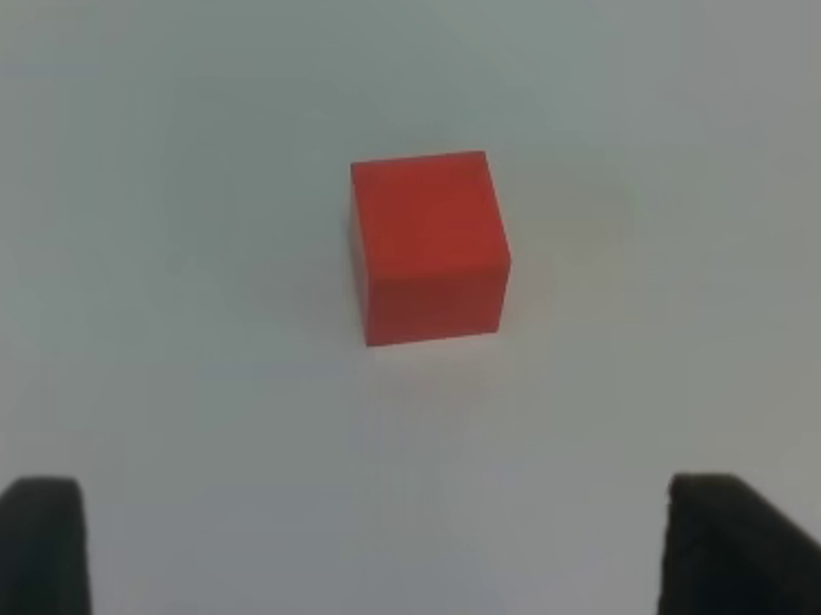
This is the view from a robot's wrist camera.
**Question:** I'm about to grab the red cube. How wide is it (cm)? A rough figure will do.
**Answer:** 4

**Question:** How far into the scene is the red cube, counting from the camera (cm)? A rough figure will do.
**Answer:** 35

